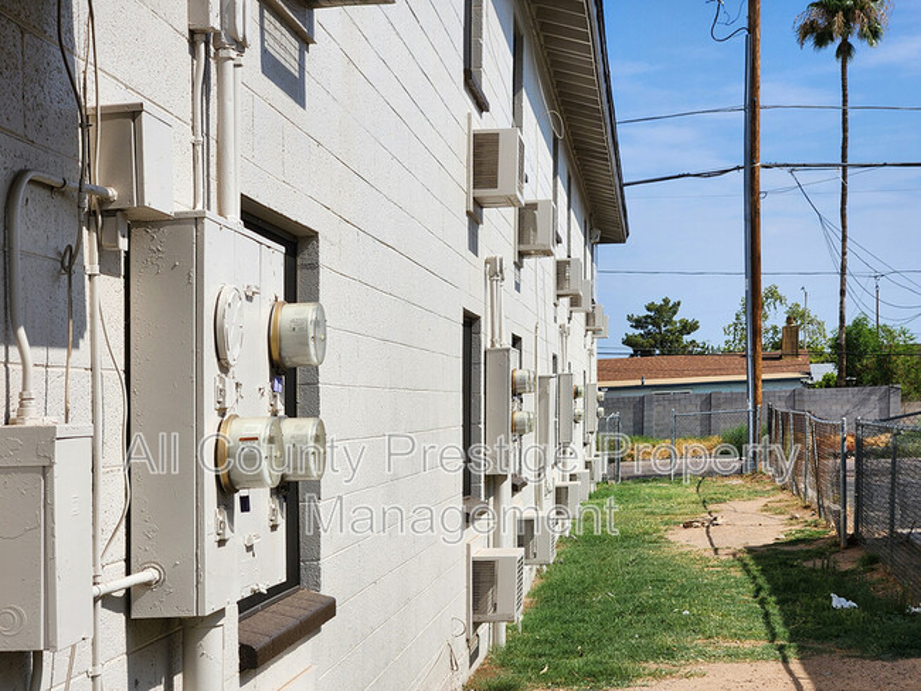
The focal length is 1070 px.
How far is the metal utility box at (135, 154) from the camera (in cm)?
256.8
